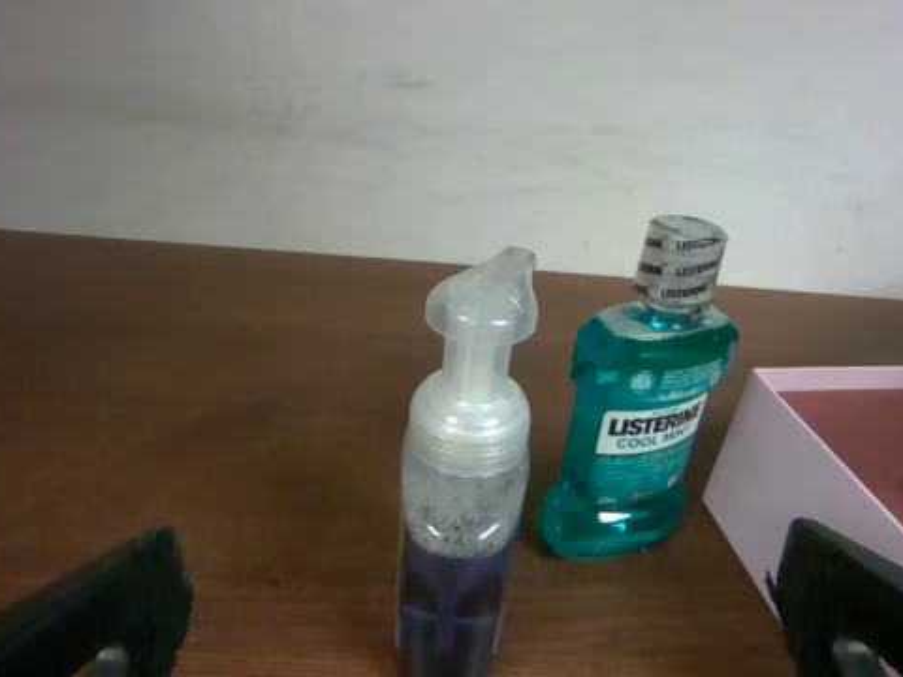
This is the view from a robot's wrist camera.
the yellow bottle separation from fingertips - not in view
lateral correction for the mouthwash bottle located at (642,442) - right
